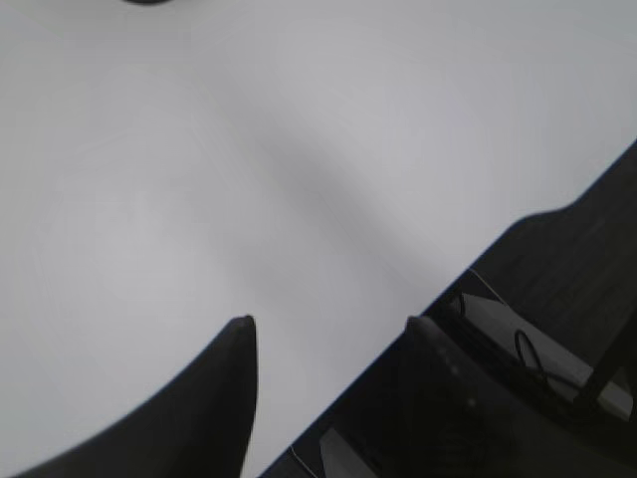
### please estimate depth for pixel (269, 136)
15.1 in.

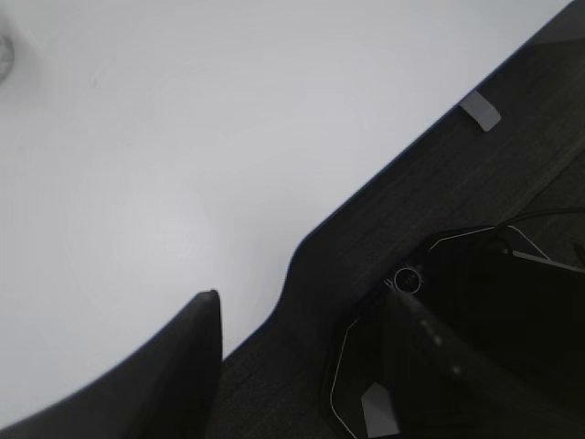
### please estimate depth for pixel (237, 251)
11.9 in.

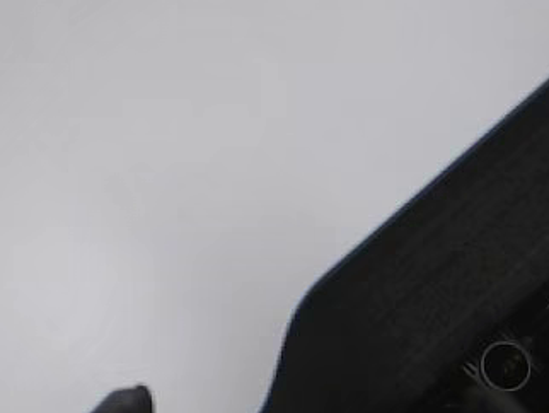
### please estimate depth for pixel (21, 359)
11.6 in.

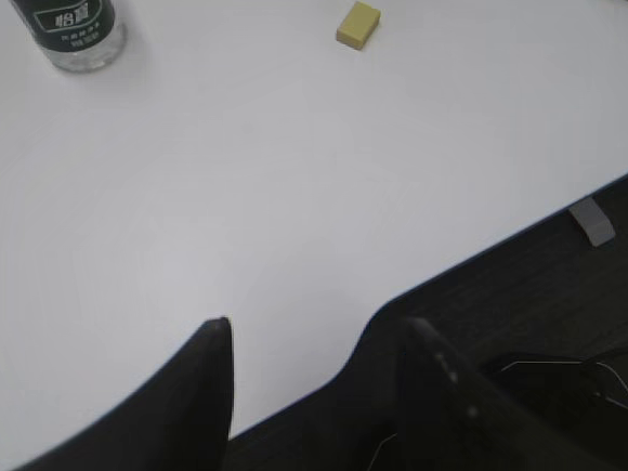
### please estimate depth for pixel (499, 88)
14.9 in.

